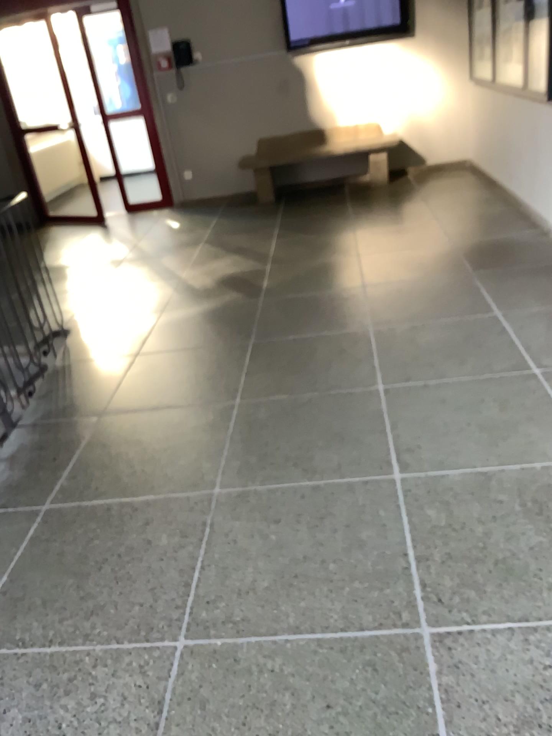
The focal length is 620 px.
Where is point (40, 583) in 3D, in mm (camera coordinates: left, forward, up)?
(793, 2078, -729)

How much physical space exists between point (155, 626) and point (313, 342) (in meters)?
1.92

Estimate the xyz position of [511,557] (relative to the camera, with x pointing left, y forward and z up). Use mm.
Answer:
(-707, 1870, -578)

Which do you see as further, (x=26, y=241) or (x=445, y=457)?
(x=26, y=241)

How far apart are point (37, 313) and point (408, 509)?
2.45 metres

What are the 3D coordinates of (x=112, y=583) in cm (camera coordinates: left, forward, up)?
(54, 203, -71)

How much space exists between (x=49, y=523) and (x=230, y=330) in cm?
173

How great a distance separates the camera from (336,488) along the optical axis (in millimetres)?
2279

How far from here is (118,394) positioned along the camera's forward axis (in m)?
3.23

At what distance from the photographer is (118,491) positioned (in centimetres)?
247

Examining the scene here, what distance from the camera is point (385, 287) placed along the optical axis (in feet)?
13.1

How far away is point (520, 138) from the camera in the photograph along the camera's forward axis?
472 centimetres

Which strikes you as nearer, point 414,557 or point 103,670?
point 103,670

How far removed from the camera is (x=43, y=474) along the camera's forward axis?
266 centimetres

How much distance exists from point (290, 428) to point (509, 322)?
1399 millimetres

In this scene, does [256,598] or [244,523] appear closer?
[256,598]

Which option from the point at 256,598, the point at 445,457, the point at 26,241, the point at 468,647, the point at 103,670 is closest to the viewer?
the point at 468,647

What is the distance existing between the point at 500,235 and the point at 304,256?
144cm

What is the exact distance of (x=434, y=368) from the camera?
9.73ft

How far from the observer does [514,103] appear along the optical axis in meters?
4.78

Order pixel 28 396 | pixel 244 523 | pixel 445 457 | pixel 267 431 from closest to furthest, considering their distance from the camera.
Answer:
pixel 244 523 < pixel 445 457 < pixel 267 431 < pixel 28 396

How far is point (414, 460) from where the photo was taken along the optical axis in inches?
92.7

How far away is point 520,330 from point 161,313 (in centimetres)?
228
